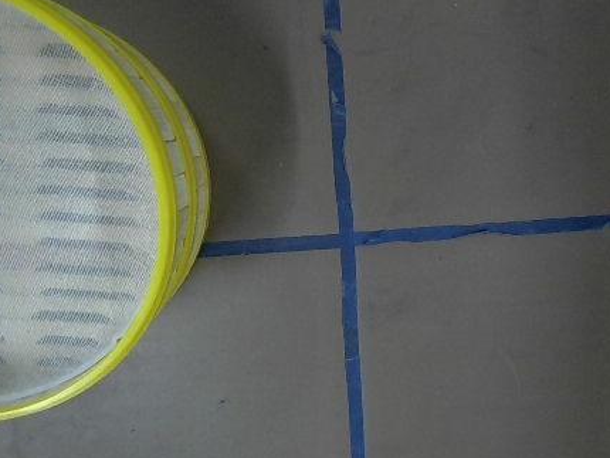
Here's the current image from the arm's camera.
More than 20 cm between the camera and the spot at (607, 247)?
Yes

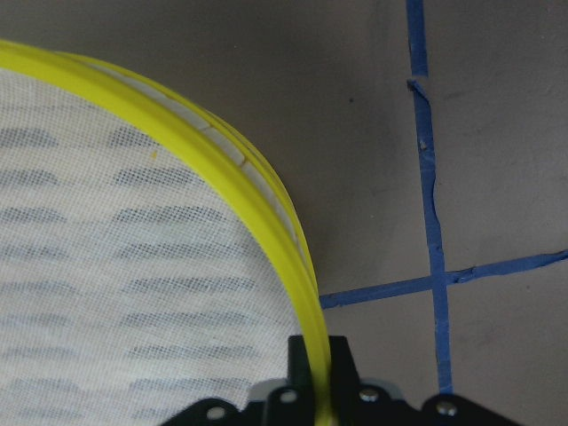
More than 11 cm between the camera and the spot at (398, 256)?
Yes

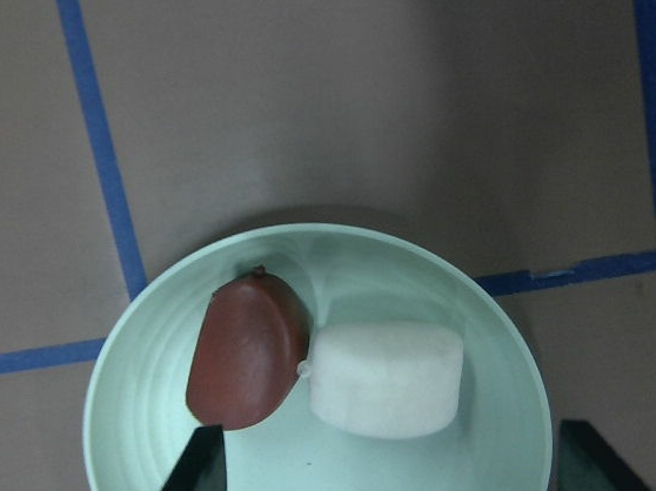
More than 10 cm between the camera and the spot at (136, 80)?
Yes

